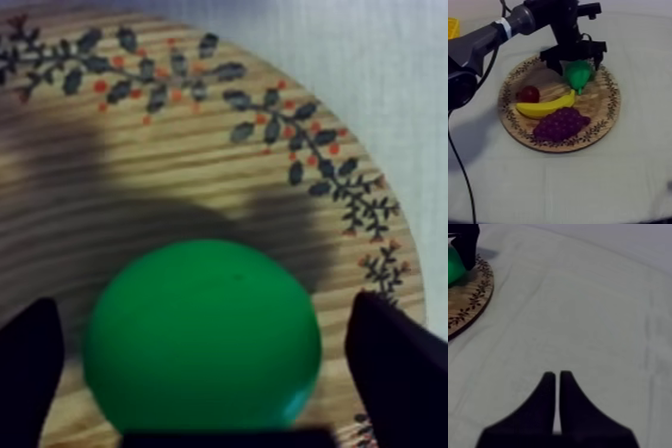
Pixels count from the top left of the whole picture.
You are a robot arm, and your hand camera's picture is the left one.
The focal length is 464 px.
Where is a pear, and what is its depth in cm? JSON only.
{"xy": [203, 335], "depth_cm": 10.7}
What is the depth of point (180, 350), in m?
0.107
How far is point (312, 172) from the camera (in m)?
0.165
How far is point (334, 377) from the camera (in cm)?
19.7
